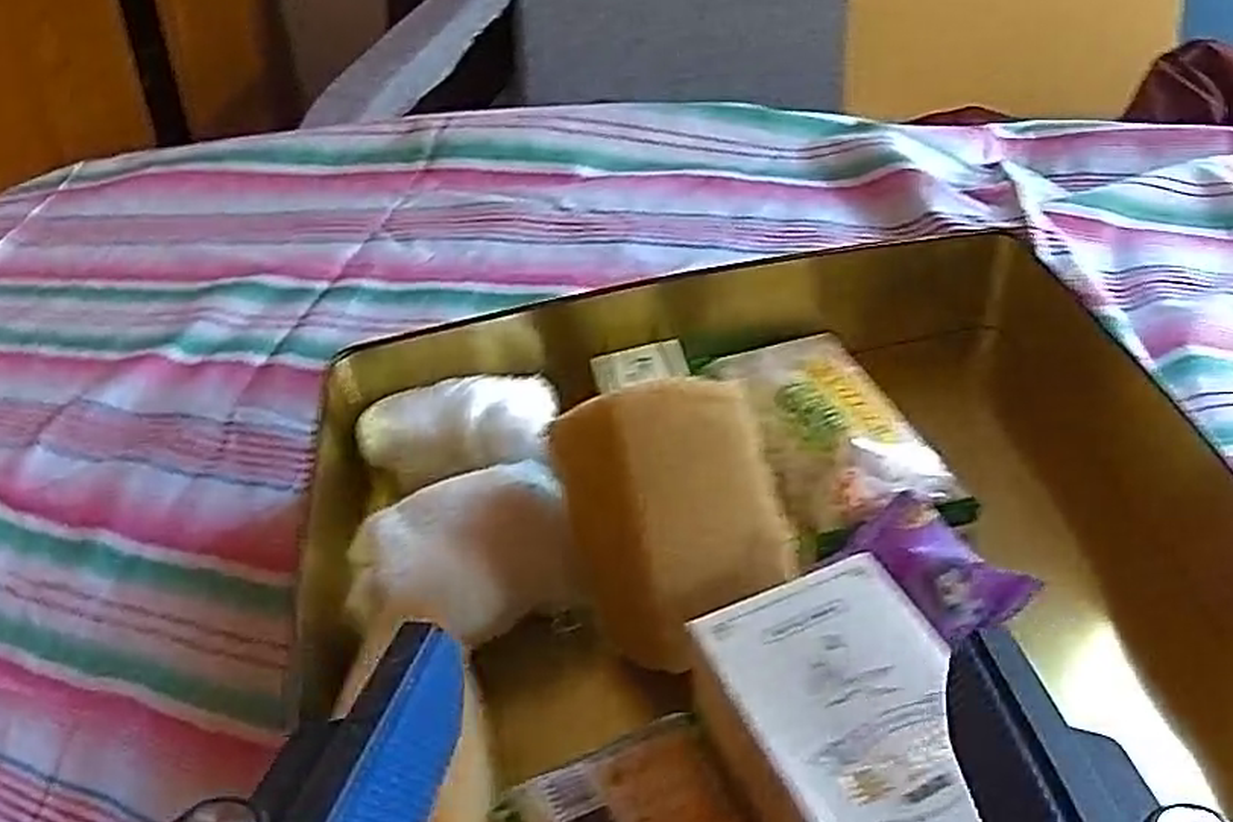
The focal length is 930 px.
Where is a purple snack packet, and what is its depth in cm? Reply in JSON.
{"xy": [939, 572], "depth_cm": 25.3}
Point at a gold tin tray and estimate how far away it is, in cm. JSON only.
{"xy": [1176, 632], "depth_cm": 27.2}
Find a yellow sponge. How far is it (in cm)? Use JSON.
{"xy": [670, 490], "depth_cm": 24.5}
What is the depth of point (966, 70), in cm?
95.5
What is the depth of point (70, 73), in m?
0.855
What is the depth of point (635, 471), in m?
0.240
